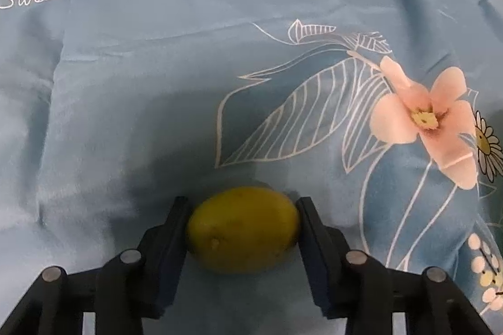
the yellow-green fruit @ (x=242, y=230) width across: 4.2 cm.
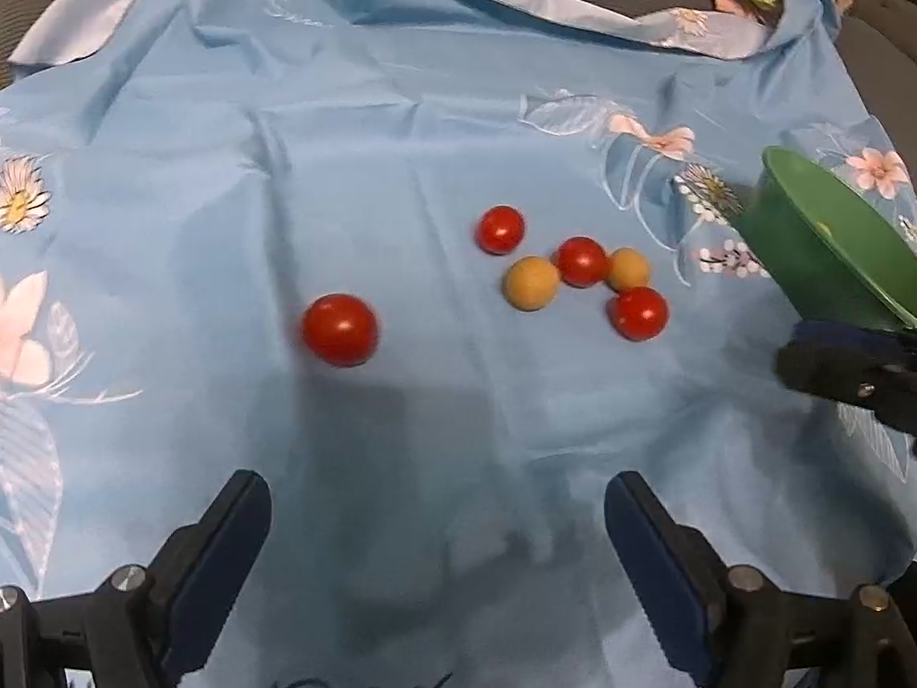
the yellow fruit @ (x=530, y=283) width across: 2.6 cm.
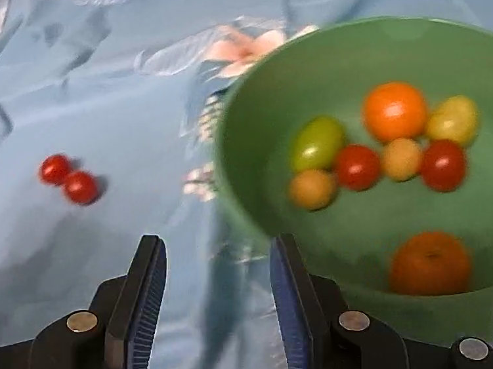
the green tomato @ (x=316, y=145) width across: 2.8 cm.
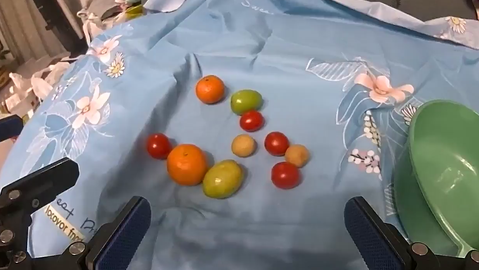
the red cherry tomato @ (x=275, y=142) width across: 2.7 cm.
